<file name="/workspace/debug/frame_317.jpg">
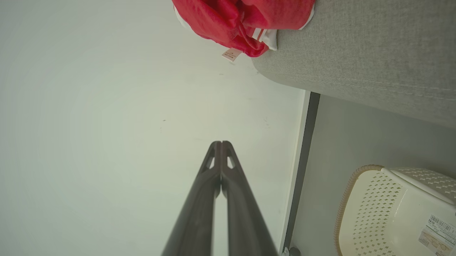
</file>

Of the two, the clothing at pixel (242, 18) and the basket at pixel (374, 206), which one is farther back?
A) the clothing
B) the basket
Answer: B
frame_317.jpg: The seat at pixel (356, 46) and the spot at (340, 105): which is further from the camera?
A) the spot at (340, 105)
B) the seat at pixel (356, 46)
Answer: A
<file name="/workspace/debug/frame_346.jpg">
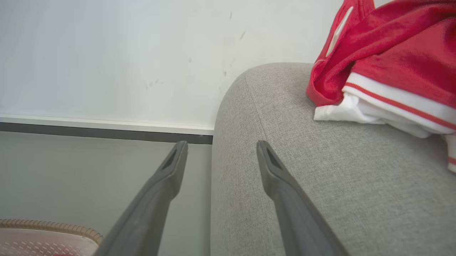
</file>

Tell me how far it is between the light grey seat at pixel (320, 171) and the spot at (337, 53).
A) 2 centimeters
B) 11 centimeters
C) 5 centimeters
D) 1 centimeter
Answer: B
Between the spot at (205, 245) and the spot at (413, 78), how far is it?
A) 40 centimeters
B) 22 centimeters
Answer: A
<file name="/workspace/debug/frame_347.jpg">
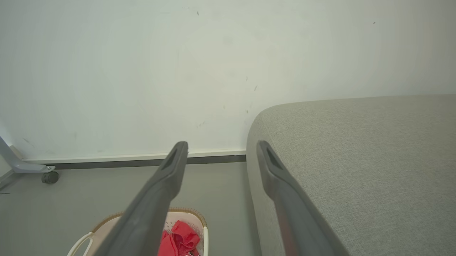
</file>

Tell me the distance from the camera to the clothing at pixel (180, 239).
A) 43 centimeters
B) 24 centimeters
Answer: A
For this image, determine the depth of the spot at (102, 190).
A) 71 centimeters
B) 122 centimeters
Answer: A
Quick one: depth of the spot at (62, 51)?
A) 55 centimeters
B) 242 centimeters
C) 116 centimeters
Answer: A
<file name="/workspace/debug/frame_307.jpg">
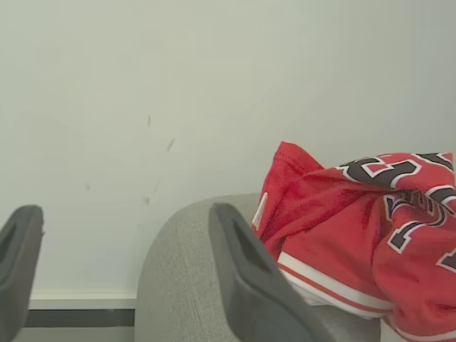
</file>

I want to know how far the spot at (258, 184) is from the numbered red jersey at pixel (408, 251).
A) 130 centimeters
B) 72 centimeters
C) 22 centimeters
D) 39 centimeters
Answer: D
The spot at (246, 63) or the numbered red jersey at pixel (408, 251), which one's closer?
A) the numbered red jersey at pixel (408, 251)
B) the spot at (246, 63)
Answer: A
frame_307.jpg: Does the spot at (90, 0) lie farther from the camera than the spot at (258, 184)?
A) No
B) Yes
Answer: A
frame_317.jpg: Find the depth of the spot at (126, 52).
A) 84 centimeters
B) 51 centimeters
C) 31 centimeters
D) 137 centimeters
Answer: B
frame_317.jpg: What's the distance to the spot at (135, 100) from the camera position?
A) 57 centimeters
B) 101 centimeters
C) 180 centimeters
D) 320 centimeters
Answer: A
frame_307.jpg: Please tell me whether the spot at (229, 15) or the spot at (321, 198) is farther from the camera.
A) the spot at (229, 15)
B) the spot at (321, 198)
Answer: A
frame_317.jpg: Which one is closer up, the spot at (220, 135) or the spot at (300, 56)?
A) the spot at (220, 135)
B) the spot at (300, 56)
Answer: B
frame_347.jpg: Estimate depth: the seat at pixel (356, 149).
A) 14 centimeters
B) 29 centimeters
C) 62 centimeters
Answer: B
